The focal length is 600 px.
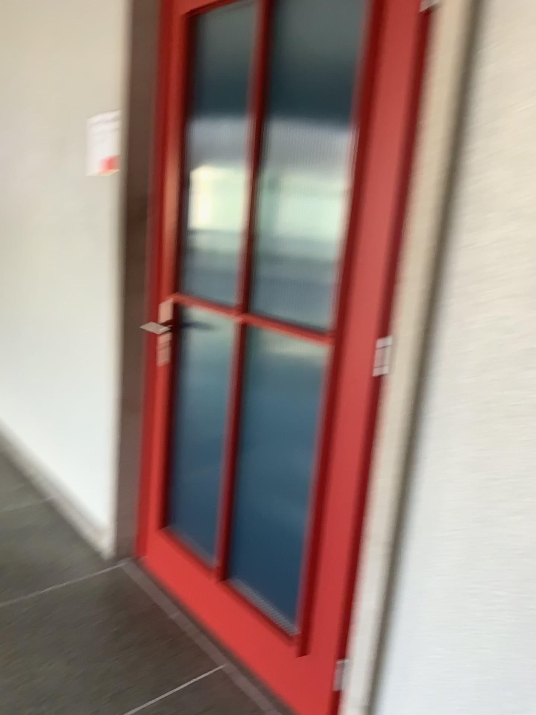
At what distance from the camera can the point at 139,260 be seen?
2148mm

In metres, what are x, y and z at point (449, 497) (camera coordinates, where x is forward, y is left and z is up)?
(1.23, -0.37, -0.29)

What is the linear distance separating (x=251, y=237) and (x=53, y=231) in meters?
1.41

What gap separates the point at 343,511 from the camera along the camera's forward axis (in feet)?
5.03

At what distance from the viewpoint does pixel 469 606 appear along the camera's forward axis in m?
1.21

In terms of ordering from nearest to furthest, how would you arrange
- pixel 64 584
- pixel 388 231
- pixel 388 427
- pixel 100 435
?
pixel 388 427
pixel 388 231
pixel 64 584
pixel 100 435

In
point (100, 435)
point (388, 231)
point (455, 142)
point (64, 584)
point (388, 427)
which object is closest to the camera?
point (455, 142)

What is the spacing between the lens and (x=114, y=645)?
1.93 metres

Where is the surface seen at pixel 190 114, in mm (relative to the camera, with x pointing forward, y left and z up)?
(1995, 265, 805)

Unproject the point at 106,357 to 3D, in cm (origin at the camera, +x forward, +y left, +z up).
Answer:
(241, 66, -1)

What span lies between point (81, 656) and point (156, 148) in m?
1.69

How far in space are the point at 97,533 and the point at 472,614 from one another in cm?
175

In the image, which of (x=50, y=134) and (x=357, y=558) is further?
(x=50, y=134)

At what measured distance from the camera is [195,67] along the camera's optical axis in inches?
77.9

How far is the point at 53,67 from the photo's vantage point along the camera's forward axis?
2.59 metres

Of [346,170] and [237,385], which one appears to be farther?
[237,385]

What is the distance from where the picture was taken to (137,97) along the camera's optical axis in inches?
81.1

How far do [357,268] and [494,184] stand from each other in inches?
16.0

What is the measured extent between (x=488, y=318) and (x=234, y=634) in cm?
140

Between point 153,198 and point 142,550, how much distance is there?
1.37m

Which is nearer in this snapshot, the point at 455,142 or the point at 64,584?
the point at 455,142

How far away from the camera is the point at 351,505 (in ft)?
4.98

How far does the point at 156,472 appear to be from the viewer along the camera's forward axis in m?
2.24
